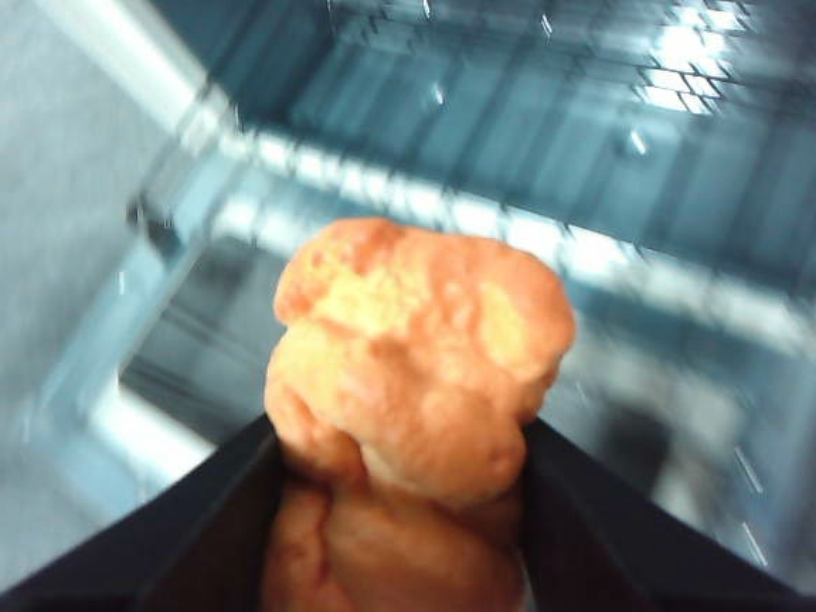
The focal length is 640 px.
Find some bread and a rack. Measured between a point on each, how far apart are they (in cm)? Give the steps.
Bread: pixel (418, 357), depth ≈ 9.7 cm
Rack: pixel (524, 60), depth ≈ 30.9 cm
Difference across the image ≈ 12.9 cm
Depth difference = 30.9 - 9.7 = 21.2 cm
Total distance = √(difference across the image² + depth difference²) = √(12.9² + 21.2²) = 24.8 cm
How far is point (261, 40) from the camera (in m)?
0.316
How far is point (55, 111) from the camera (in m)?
0.454
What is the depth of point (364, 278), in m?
0.104
